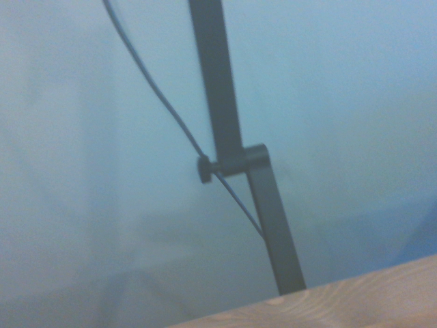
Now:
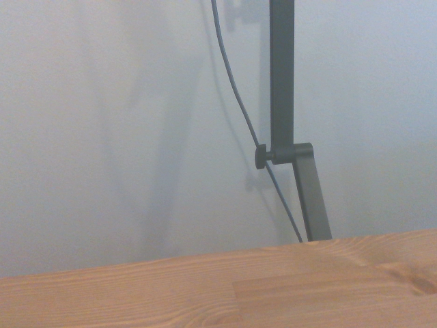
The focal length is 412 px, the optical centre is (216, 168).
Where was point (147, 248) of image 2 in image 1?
[95, 255]
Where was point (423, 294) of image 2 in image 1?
out of view
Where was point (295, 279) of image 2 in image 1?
out of view
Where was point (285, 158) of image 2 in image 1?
[235, 169]
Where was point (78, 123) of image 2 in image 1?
out of view
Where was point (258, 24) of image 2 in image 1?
out of view
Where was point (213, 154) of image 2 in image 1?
[154, 149]
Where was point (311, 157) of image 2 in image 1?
[267, 165]
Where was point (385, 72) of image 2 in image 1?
[355, 29]
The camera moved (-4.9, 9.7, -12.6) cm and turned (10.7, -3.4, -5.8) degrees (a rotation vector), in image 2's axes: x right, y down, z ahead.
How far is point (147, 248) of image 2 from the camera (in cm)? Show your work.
In image 1: (95, 255)
Lens distortion: small
With the camera's turn undone = (95, 255) rotated by (-10.7, 3.4, 5.8) degrees = (103, 325)
Parallax in y = 325 - 248 = 77 px
Pixels from centre = 325 - 168 = 157 px
Depth = (focal length * move down - pixels from centre * move ahead) / parallax = (412 * 9.7 - 157 * (-12.6)) / 77 = (3996.4 - (-1978.2)) / 77 = 5974.6 / 77 = 77.6 cm
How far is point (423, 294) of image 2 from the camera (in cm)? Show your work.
In image 1: out of view, so can't triangulate
Depth: about 38.1 cm
